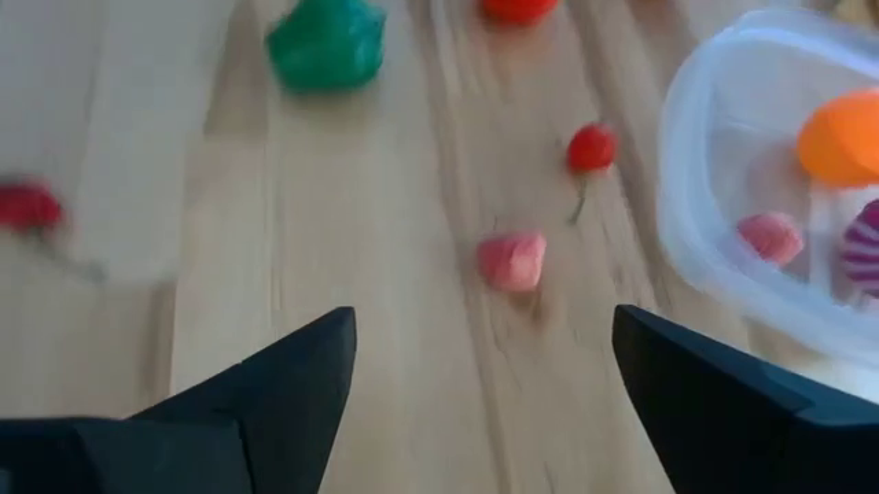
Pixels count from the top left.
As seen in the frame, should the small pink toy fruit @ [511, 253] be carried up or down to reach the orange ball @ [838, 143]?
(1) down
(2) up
(2) up
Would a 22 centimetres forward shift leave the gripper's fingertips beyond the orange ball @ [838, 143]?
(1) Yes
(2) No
(1) Yes
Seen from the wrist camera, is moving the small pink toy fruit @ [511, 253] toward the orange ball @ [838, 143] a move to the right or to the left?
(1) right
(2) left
(1) right
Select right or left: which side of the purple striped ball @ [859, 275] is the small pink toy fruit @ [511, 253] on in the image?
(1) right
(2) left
(2) left
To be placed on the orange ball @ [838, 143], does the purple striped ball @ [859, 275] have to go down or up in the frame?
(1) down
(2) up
(2) up
